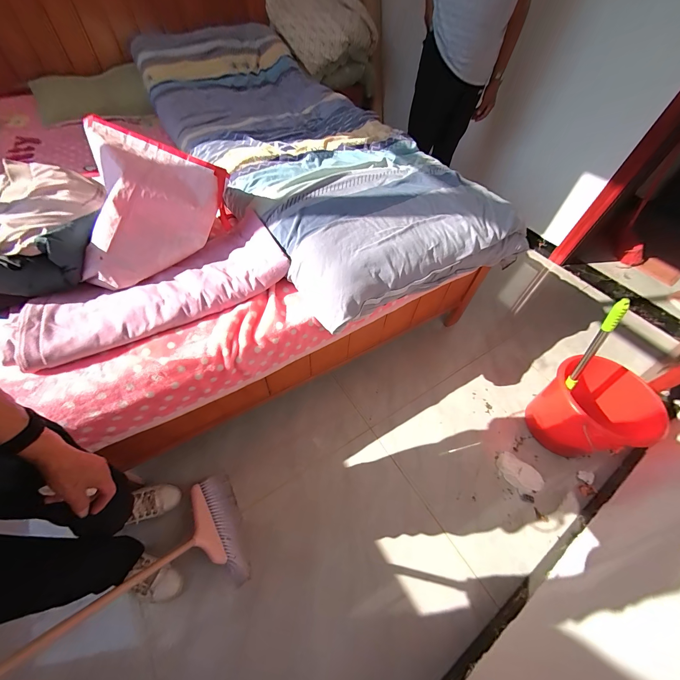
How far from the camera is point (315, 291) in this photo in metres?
0.728

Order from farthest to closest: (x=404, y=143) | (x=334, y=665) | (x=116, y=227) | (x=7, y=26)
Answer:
1. (x=7, y=26)
2. (x=404, y=143)
3. (x=334, y=665)
4. (x=116, y=227)

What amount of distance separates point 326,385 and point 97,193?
916 mm

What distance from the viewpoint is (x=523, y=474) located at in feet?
3.217

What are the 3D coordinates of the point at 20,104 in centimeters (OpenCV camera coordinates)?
(-149.1, -109.9, 135.5)

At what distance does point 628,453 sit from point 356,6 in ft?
7.174

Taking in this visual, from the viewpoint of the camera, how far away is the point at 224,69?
4.285 feet

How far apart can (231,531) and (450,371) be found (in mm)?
958

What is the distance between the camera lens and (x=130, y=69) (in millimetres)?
1333

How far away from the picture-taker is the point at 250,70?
53.16 inches

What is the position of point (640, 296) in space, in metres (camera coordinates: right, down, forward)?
(1.522, -0.219, 1.471)

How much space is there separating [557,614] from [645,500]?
409 millimetres

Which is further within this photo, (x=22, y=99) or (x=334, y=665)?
(x=22, y=99)

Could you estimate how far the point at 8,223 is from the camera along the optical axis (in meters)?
0.573

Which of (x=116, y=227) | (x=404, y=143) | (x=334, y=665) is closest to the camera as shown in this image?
(x=116, y=227)

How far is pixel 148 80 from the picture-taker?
1.260m

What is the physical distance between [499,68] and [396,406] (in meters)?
1.381

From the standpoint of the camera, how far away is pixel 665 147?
3.755ft

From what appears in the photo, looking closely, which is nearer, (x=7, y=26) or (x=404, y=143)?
(x=404, y=143)

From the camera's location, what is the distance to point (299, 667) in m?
0.765

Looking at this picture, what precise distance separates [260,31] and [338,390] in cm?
168.2

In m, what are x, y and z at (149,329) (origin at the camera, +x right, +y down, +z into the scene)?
(-0.416, -0.023, 0.633)

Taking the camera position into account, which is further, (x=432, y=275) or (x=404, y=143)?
(x=404, y=143)
